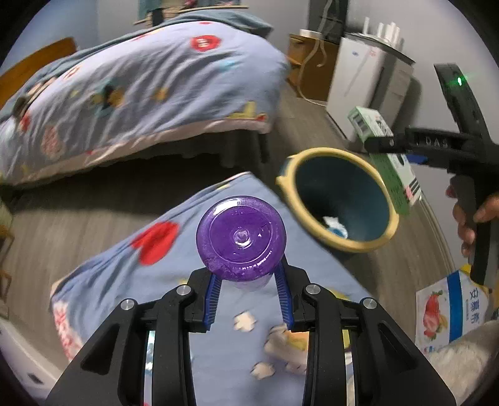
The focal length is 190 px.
To grasp the purple bottle at (241, 234), the gripper must open about 4.0 cm.
Out of the blue cartoon cloth at (224, 354) and the purple bottle at (241, 234), closest to the camera is the purple bottle.
